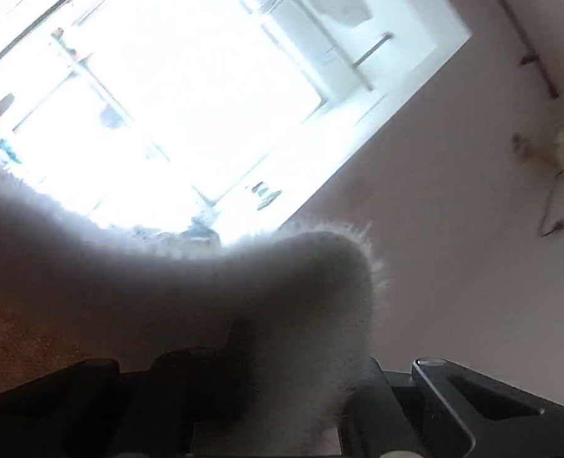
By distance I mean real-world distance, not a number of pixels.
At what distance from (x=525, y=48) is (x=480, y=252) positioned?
3.211 ft

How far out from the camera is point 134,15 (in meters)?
2.707

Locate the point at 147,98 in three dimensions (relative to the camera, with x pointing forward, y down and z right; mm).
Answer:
(2813, -841, -863)

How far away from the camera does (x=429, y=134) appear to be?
1.733m

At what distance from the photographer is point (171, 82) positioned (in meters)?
2.854

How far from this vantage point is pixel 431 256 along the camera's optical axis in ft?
5.681

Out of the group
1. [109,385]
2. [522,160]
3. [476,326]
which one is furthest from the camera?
[522,160]

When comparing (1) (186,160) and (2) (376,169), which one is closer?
(2) (376,169)

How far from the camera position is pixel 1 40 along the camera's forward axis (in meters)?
1.890

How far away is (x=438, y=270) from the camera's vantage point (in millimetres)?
1737

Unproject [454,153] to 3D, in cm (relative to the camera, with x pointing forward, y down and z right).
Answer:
(176.1, -30.0, 69.6)

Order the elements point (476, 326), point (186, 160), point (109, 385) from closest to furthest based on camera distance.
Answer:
point (109, 385)
point (476, 326)
point (186, 160)

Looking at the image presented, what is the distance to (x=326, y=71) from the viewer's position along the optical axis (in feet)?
9.727

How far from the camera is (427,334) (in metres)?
1.635

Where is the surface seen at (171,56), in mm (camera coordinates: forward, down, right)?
(2829, -1129, -718)

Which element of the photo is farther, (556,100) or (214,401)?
(556,100)

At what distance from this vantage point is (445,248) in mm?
1751

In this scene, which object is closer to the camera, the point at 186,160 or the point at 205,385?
the point at 205,385

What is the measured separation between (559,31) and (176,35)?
2.302 metres

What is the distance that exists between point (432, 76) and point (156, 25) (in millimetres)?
1917

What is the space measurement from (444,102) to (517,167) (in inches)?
18.75

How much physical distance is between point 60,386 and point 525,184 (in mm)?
2156

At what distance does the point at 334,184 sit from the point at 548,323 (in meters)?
0.892
